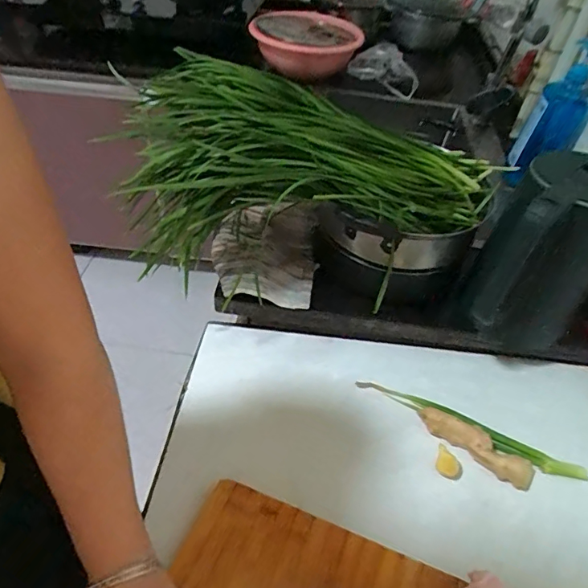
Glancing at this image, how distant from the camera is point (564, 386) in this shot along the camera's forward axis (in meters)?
0.666

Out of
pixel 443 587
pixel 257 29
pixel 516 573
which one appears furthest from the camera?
pixel 257 29

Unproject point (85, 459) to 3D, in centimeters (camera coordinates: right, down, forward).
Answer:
(-15.8, 12.5, 36.0)

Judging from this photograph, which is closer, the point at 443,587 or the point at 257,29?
the point at 443,587

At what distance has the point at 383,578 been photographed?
46.5 cm

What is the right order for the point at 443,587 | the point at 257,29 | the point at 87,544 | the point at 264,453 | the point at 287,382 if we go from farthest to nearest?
the point at 257,29
the point at 287,382
the point at 264,453
the point at 443,587
the point at 87,544

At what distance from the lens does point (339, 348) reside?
2.300 ft

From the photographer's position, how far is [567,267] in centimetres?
58.3

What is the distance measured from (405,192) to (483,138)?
0.601 m

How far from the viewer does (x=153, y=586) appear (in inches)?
15.72

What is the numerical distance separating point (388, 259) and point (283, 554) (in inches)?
14.37

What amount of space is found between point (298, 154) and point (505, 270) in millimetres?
293

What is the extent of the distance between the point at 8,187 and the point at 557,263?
571 millimetres

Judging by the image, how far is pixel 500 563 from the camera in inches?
19.89

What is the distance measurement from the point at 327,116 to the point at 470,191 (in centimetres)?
23.4

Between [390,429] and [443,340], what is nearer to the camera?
[390,429]

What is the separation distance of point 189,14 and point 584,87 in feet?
3.666

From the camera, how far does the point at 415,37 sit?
4.470 feet

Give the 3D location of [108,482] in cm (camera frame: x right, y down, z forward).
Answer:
(-14.7, 14.9, 37.7)

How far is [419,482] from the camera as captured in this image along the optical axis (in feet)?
1.846

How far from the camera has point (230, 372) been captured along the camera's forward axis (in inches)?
26.42

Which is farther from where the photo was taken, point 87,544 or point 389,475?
point 389,475

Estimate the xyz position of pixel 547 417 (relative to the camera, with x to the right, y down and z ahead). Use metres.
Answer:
(0.336, 0.164, 0.631)
